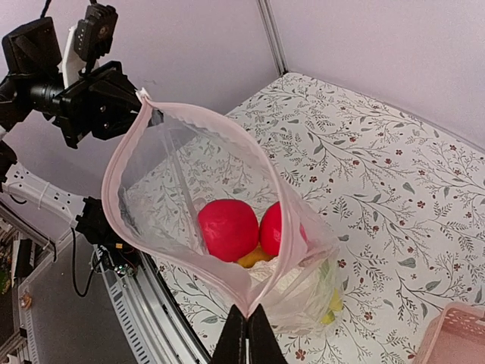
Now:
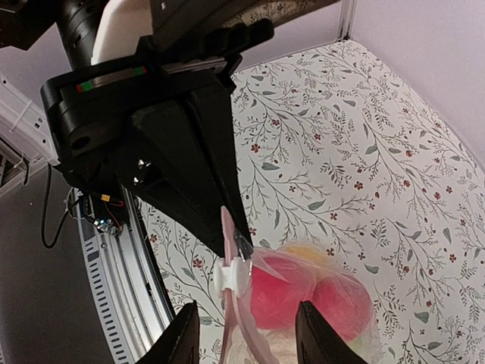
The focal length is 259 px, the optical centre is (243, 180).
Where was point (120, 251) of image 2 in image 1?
[138, 287]
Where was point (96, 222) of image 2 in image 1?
[116, 268]
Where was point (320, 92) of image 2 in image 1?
[268, 122]
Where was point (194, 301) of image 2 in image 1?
[200, 306]
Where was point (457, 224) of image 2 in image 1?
[416, 176]
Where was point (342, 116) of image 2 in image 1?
[288, 134]
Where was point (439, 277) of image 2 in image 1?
[412, 224]
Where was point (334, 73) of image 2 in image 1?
[277, 104]
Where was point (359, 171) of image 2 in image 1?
[311, 168]
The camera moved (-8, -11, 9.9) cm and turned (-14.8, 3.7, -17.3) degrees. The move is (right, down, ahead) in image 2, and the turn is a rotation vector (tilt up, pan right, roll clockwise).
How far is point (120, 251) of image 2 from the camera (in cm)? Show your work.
Same point in image 1: (138, 287)
Lens distortion: too large to triangulate
Depth by eye ≈ 41.7 cm
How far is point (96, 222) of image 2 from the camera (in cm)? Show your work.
Same point in image 1: (116, 268)
Lens distortion: too large to triangulate
Depth by eye ≈ 42.3 cm
